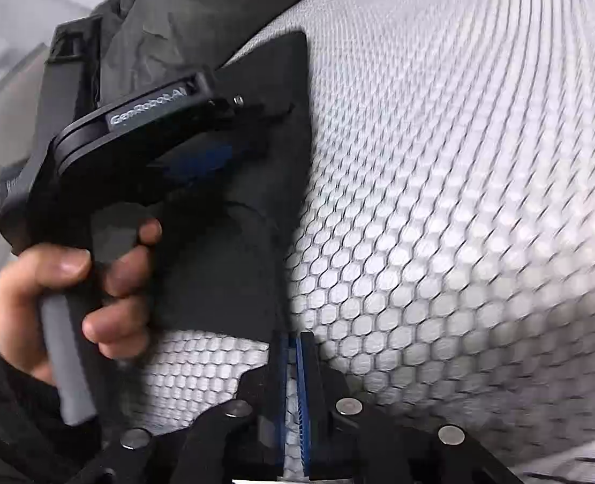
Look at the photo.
**Is the distance from the camera to the surface at <552, 218> smaller than the distance from the camera to the surface at <289, 177>? Yes or no?**
yes

**Along the viewing direction, how far away is the surface at <505, 256>?**
9.5 centimetres

**Need to know the nearer one: the surface at <340, 441> or the surface at <436, 46>.**
the surface at <340, 441>

